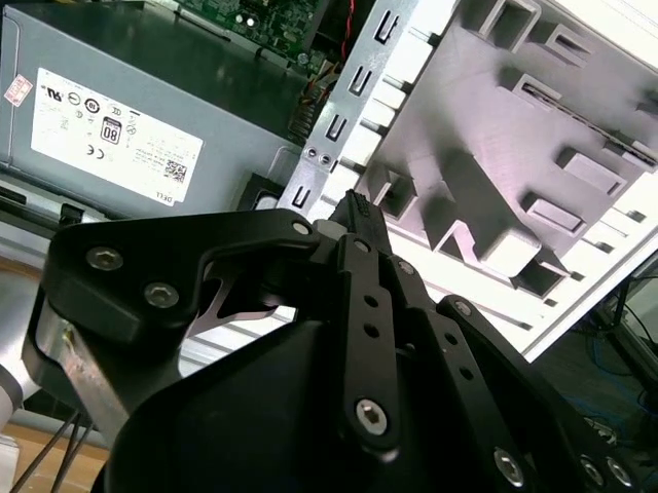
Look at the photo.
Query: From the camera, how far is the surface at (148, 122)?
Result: 19.2 centimetres
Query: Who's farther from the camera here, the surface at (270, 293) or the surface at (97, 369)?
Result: the surface at (270, 293)
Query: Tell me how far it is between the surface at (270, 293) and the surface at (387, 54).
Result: 10.7 centimetres
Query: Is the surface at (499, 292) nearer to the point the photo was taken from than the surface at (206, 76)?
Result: nope
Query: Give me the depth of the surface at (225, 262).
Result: 9.8 centimetres
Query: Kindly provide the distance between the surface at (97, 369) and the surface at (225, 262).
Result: 3.6 centimetres
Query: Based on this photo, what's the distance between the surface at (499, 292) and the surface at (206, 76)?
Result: 36.2 centimetres
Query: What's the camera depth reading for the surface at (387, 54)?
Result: 15.9 centimetres
